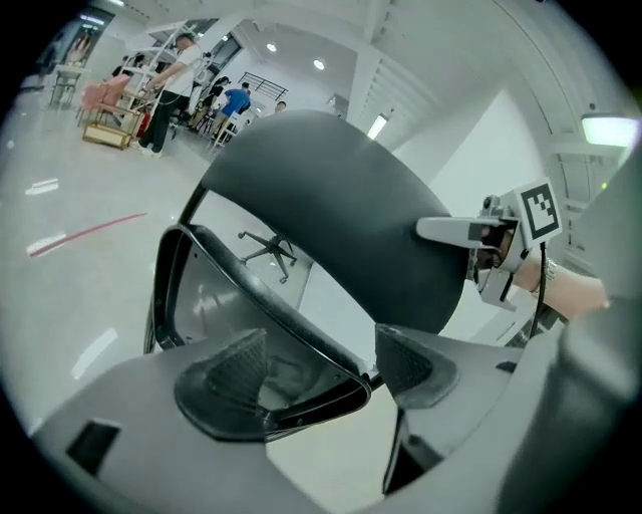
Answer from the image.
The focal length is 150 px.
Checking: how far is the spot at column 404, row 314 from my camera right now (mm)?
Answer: 173 mm
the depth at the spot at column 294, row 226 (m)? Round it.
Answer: 0.16 m
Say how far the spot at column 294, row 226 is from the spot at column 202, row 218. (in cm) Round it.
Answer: 155 cm
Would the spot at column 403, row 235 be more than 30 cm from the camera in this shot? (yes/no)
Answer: no
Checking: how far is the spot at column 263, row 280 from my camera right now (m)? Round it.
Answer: 1.19 m
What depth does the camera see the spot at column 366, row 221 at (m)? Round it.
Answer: 0.16 m
